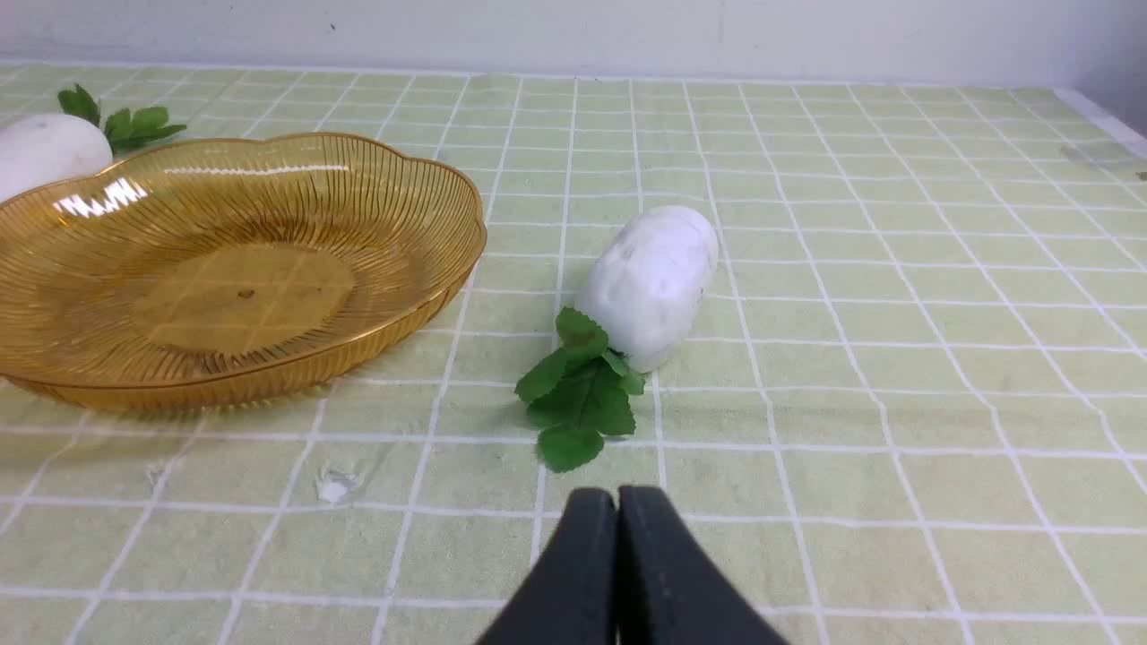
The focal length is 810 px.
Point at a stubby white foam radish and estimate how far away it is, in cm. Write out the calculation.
Location: (651, 274)
Edge pixels: (610, 245), (695, 315)
Span in the image = sqrt((695 - 610)^2 + (315 - 245)^2) = 110 px
Physical span ≈ 5.0 cm
Distance = focal length * physical span / span in the image = 810 * 5.0 / 110 = 36.8 cm
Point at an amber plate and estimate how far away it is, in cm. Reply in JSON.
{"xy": [220, 270], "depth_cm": 44.2}
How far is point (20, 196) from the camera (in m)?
0.420
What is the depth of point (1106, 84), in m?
0.731
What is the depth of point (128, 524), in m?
0.297
